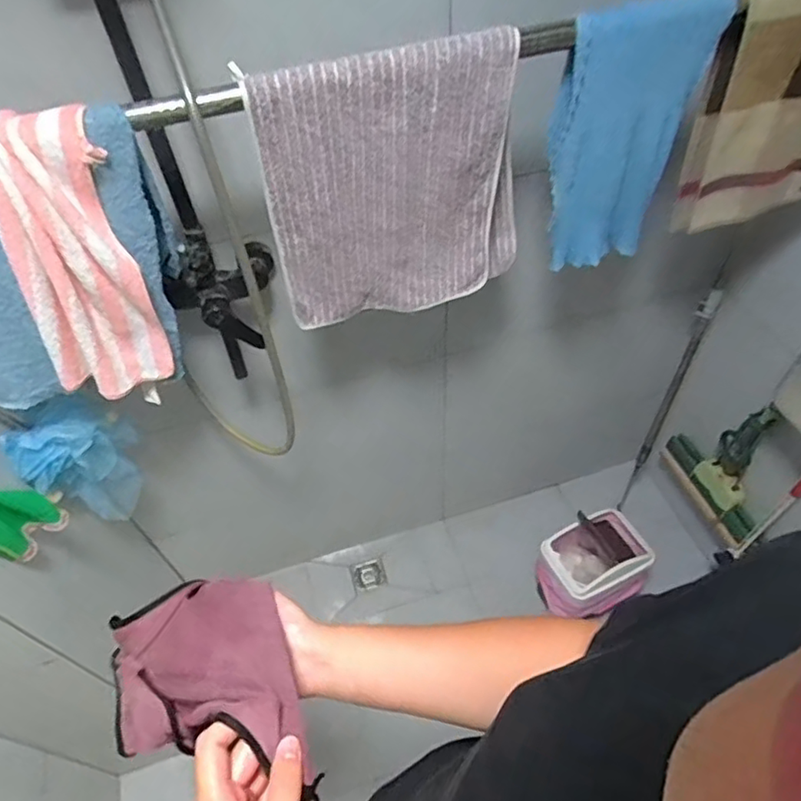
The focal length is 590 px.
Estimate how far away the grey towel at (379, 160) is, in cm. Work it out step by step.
Endpoints: (243, 101), (518, 46)
True size ~ 37.6 cm
Apparent size = sqrt((518 - 243)**2 + (101 - 46)**2) = 280 px
Distance = focal length * true size / apparent size = 590 * 37.6 / 280 = 79.2 cm
